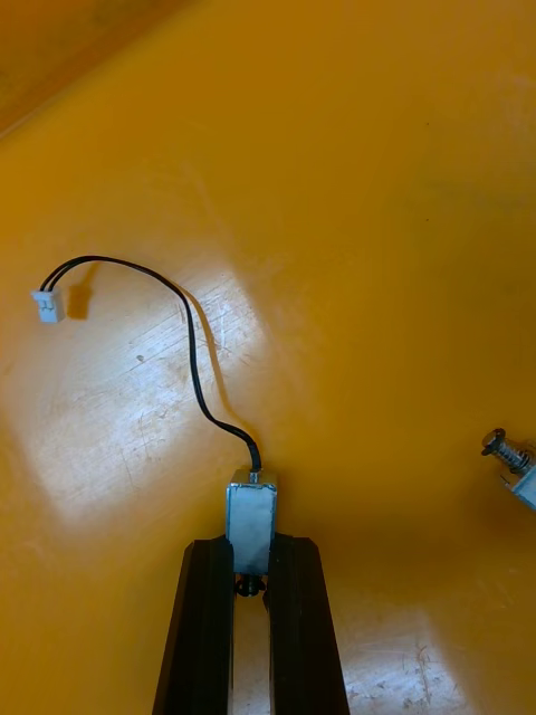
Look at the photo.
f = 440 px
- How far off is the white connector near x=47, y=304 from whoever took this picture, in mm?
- ~109 mm
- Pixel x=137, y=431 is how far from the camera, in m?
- ~0.110 m
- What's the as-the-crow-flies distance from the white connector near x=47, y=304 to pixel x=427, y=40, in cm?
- ~10.8 cm
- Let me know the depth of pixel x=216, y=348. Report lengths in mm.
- ~107 mm
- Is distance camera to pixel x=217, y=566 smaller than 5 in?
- yes
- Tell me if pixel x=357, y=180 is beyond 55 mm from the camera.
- yes
